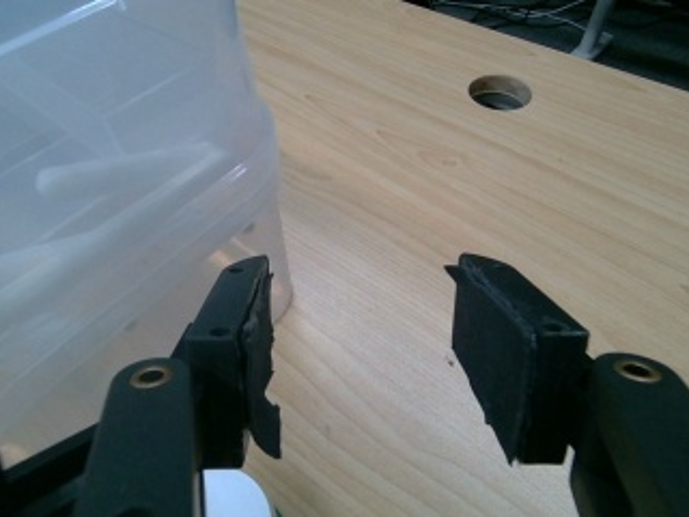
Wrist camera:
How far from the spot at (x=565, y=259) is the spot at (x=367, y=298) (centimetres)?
approx 12.0 cm
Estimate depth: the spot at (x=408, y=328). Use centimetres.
Estimated at 25.5 cm.
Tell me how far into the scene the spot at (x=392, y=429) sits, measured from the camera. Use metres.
Roughly 0.222 m from the viewpoint.
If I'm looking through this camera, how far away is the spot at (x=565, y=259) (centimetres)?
28.1 cm.
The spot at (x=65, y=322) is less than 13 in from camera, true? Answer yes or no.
Yes.
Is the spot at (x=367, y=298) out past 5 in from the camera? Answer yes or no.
Yes.
